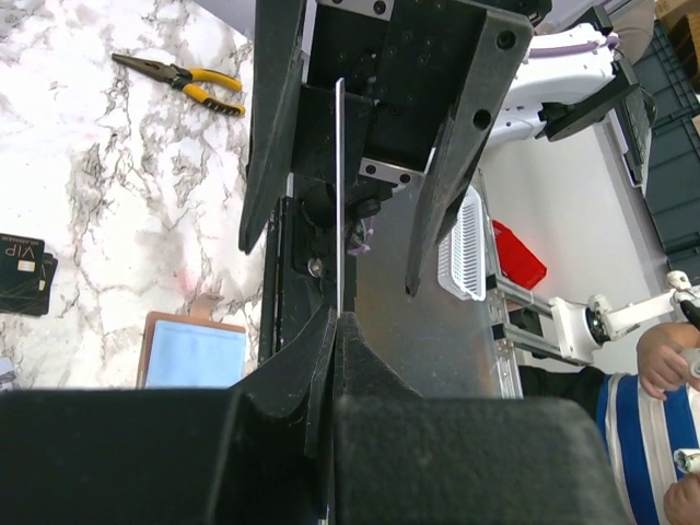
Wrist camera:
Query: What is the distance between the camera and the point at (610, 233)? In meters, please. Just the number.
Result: 2.211
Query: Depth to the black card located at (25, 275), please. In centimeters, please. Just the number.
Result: 35.4
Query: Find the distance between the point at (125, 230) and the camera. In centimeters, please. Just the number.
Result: 42.8
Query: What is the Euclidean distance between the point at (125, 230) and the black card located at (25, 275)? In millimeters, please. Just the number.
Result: 97
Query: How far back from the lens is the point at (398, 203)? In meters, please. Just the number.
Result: 0.786
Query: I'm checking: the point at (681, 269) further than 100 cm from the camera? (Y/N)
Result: Y
